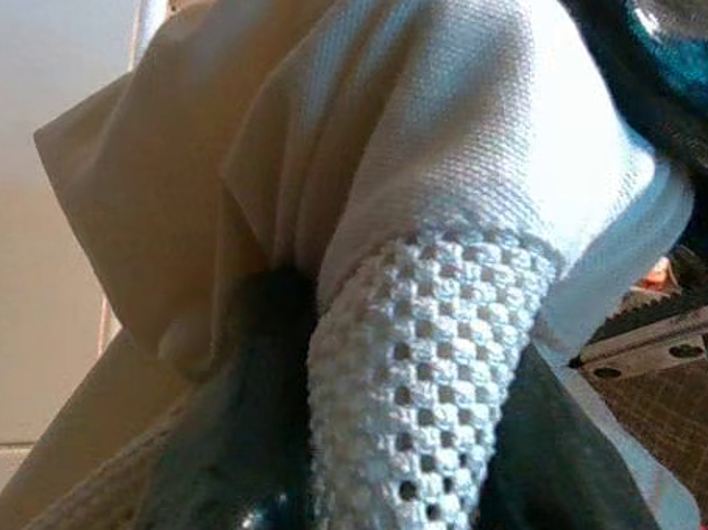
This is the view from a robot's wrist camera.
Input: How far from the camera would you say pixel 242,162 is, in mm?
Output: 89 millimetres.
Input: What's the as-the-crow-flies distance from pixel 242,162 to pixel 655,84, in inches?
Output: 2.1 inches.
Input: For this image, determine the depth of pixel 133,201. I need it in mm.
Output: 109 millimetres.
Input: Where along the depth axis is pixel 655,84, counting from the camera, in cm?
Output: 7.6 centimetres.
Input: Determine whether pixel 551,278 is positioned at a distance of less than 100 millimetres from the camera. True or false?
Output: True.
